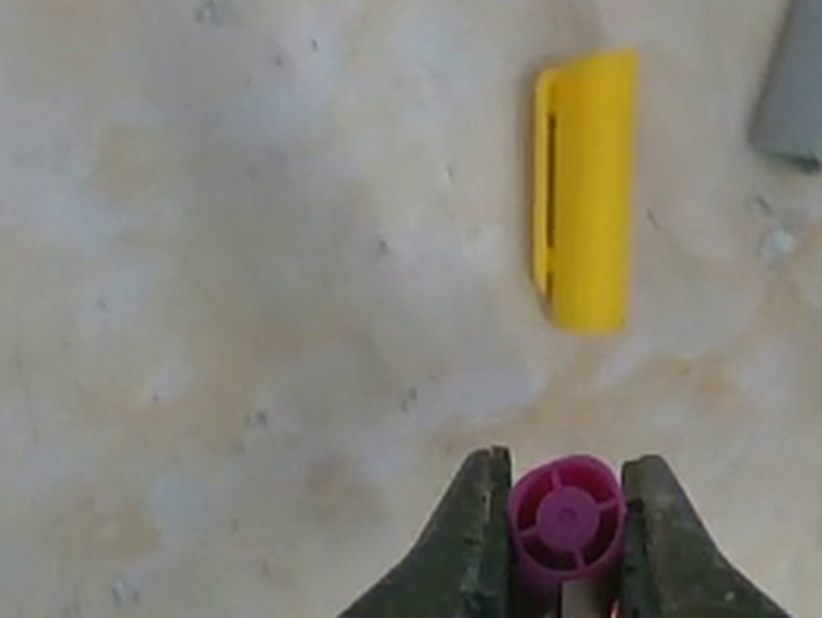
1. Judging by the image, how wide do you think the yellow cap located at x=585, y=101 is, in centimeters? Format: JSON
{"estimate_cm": 1.4}
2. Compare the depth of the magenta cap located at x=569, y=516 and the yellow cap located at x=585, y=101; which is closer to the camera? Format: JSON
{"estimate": "magenta cap"}
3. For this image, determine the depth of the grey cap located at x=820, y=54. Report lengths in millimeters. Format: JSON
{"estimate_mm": 197}
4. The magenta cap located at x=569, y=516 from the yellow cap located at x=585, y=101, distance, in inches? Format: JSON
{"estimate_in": 2.8}
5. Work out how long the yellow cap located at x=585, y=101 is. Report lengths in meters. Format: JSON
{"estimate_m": 0.040}
